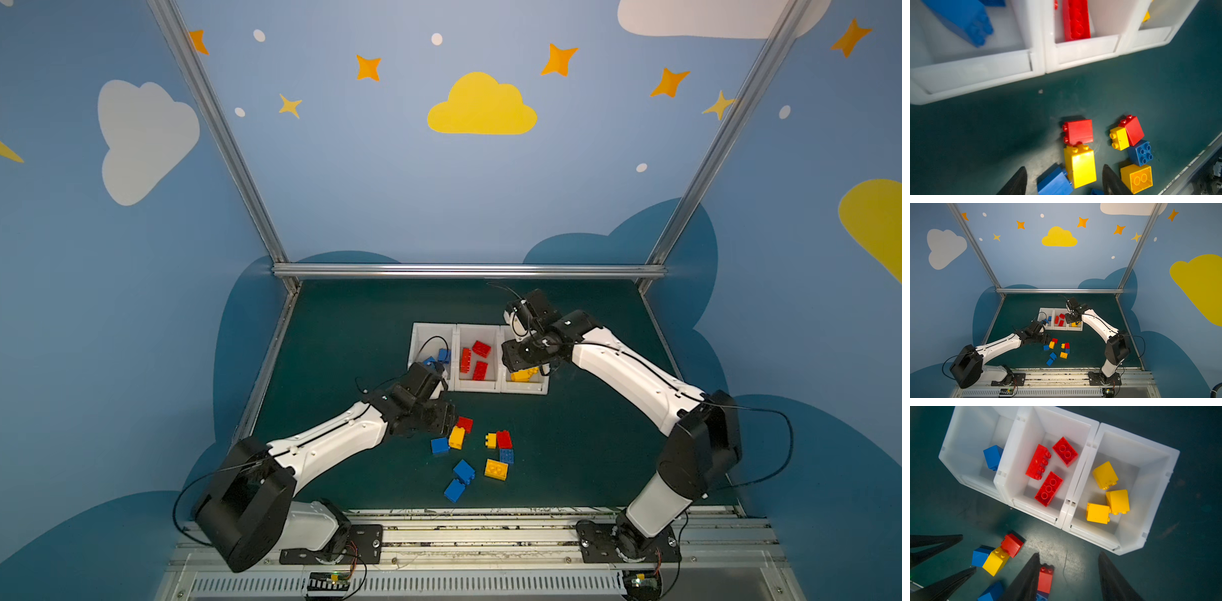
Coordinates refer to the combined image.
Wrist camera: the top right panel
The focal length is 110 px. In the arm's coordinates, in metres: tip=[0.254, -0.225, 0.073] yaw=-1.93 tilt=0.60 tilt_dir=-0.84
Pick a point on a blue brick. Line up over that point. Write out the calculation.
Blue brick: at (1054, 183)
Spot straight below the gripper: (1049, 144)
Gap right in the image: about 0.006 m
Gap up in the image: about -0.045 m
Image right, in the arm's axes = (cos(yaw), sin(yaw)) = (cos(-1.93), sin(-1.93)) = (-0.352, -0.936)
Image up, in the arm's axes = (-sin(yaw), cos(yaw)) = (0.936, -0.352)
Move = gap right * image right + gap up * image up = 0.006 * (-0.352, -0.936) + (-0.045) * (0.936, -0.352) = (-0.044, 0.010) m
Target = tip + move = (0.254, -0.225) + (-0.044, 0.010) = (0.210, -0.215) m
Length of the move = sqrt((-0.044)^2 + 0.010^2) = 0.045 m
Lined up before the move (within 0.02 m)? 0.045 >= 0.02, so no
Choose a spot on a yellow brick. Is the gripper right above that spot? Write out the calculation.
Yellow brick: at (1079, 166)
Spot straight below the gripper: (1049, 144)
Gap right in the image: about 0.034 m
Gap up in the image: about -0.022 m
Image right, in the arm's axes = (cos(yaw), sin(yaw)) = (cos(-1.93), sin(-1.93)) = (-0.352, -0.936)
Image up, in the arm's axes = (-sin(yaw), cos(yaw)) = (0.936, -0.352)
Move = gap right * image right + gap up * image up = 0.034 * (-0.352, -0.936) + (-0.022) * (0.936, -0.352) = (-0.033, -0.024) m
Target = tip + move = (0.254, -0.225) + (-0.033, -0.024) = (0.221, -0.249) m
Length of the move = sqrt((-0.033)^2 + (-0.024)^2) = 0.041 m
Lined up (within 0.02 m)? 0.041 >= 0.02, so no
